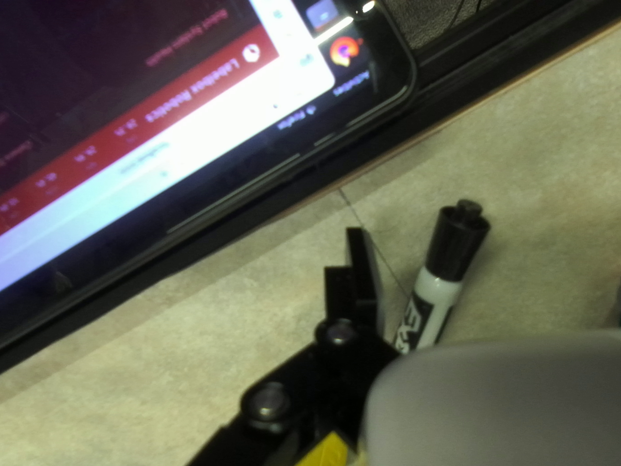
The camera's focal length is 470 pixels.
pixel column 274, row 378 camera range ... 10.2 centimetres
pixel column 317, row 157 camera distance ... 13.4 centimetres
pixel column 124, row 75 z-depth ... 13.7 centimetres
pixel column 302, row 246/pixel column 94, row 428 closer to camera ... pixel column 302, row 246
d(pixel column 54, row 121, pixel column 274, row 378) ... 10.2 centimetres
